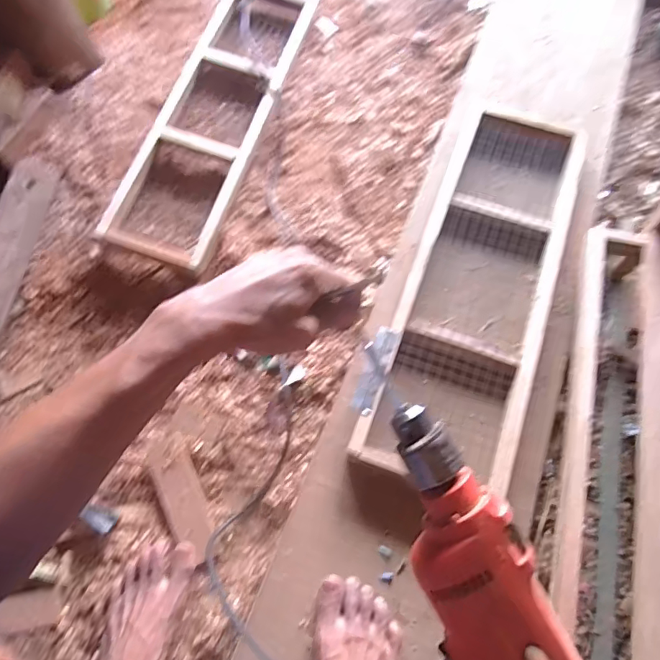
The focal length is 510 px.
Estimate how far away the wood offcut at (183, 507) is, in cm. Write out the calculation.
Opposite edges: (160, 456), (198, 563)
True size ≈ 14.5 cm
Size in the image = √((198 - 160)² + (563 - 456)²) = 114 px
Depth = focal length × true size / size in the image = 510 × 14.5 / 114 = 64.9 cm
